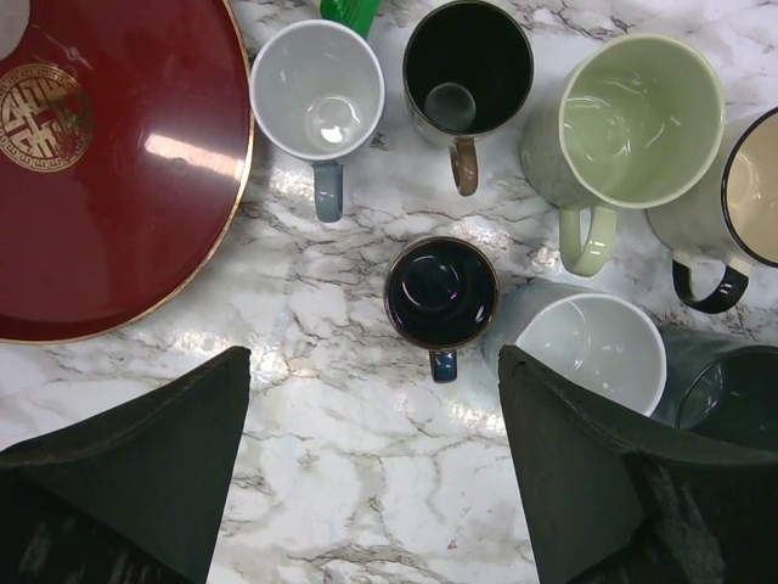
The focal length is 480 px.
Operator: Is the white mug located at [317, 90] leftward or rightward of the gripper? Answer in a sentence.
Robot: The side of the gripper that the white mug located at [317, 90] is on is the left.
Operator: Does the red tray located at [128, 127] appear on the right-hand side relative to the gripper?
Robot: no
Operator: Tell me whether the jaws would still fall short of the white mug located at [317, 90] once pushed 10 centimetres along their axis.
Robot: yes
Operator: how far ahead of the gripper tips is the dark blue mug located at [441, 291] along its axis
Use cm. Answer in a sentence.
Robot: The approach-axis offset between the TCP and the dark blue mug located at [441, 291] is 13.5 centimetres.
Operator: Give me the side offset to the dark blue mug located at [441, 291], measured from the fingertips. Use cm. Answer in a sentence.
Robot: Relative to the jaws, the side-to-side position of the dark blue mug located at [441, 291] is 4.2 centimetres right.
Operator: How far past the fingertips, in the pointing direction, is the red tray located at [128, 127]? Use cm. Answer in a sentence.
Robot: Measured along the approach axis, the fingertips are short of the red tray located at [128, 127] by 21.5 centimetres.
